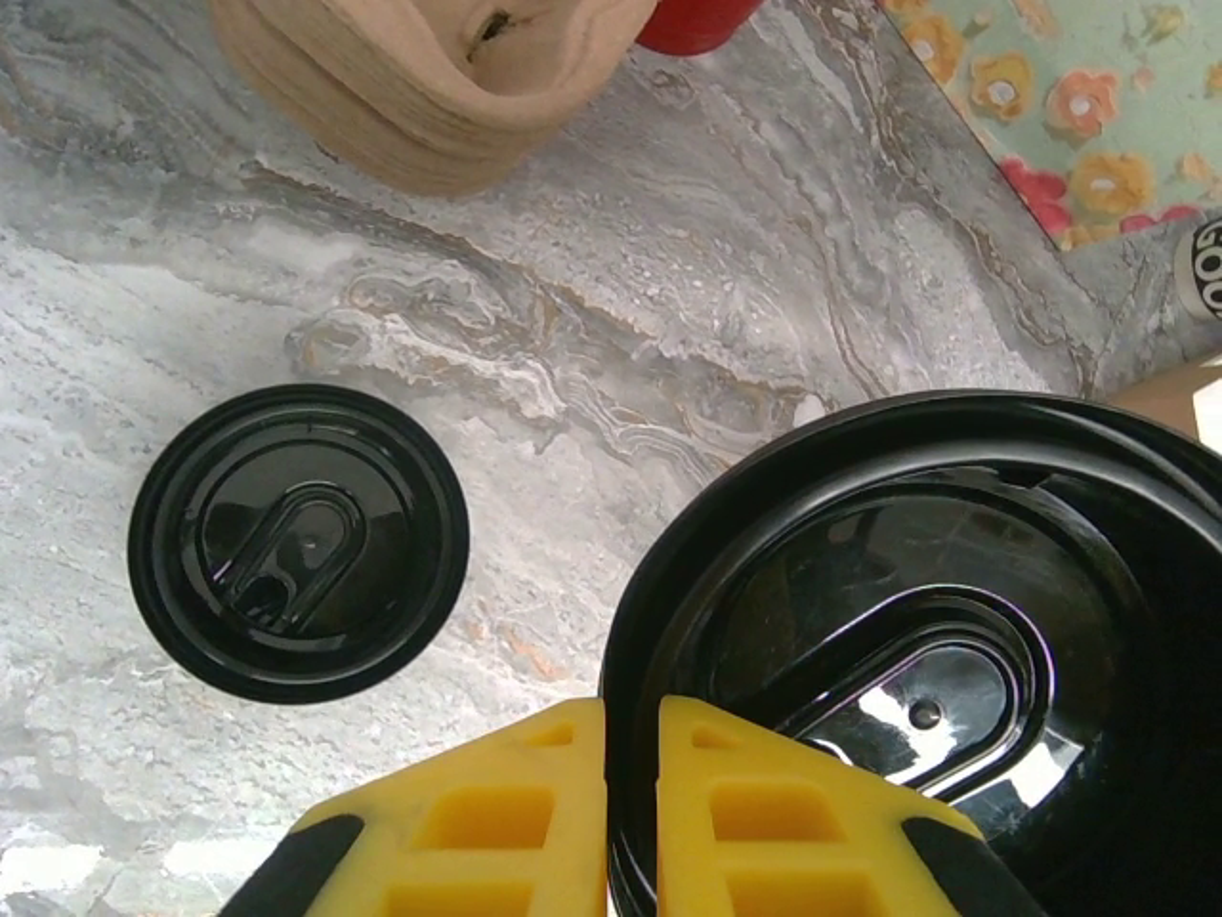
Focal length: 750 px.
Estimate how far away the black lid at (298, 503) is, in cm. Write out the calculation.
True size ~ 8.8 cm
Opposite edges: (298, 386), (298, 702)
Apparent size = 702 - 386 = 316 px
Depth = focal length * true size / apparent size = 750 * 8.8 / 316 = 20.9 cm
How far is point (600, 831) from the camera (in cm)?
6.2
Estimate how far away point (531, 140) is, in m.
0.21
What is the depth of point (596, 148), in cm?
31.5
